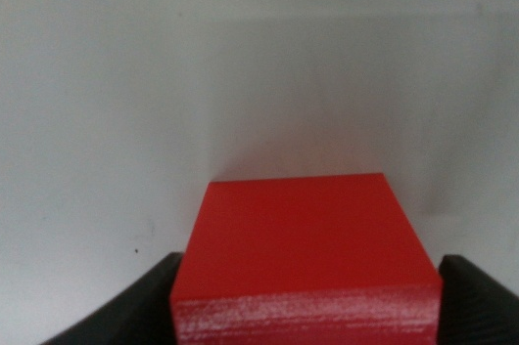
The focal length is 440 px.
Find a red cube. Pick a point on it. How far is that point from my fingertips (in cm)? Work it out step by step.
Where the fingertips would meet: at (311, 290), depth ≈ 11.9 cm
Red cube: at (306, 271), depth ≈ 9.0 cm
Ahead = object depth - fingertip depth = 9.0 - 11.9 = -2.9 cm
Right of the fingertips ≈ -0.3 cm
Down from the fingertips ≈ -1.2 cm
Distance = √(ahead² + right² + down²) = √((-2.9)² + (-0.3)² + (-1.2)²) = 3.2 cm
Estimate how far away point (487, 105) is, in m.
0.12
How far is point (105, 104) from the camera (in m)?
0.11
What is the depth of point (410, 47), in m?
0.11
